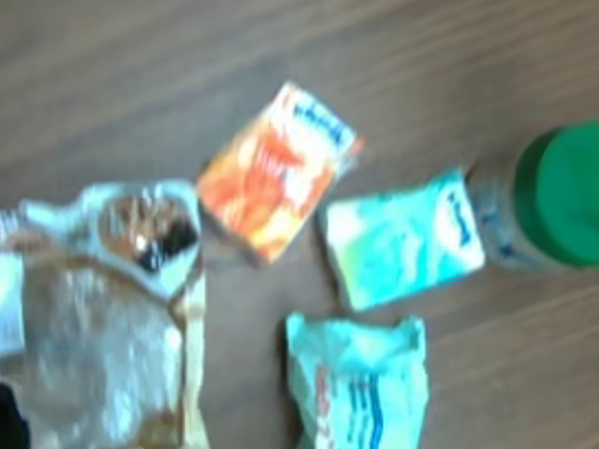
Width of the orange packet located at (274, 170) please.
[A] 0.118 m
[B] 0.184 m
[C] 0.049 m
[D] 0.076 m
C
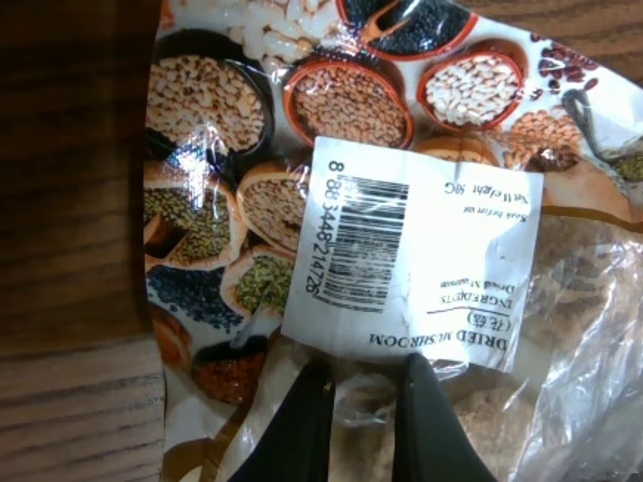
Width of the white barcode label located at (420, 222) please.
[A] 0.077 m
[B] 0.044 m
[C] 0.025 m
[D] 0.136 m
B
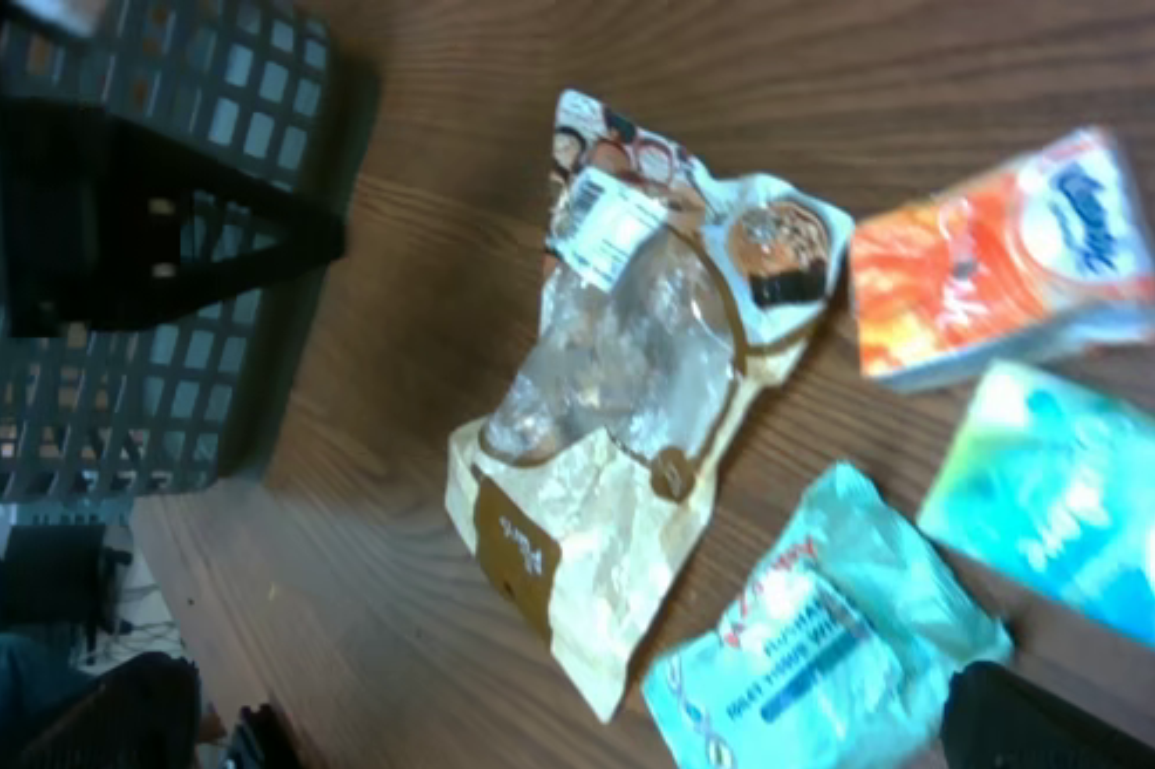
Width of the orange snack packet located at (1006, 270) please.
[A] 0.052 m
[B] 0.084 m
A
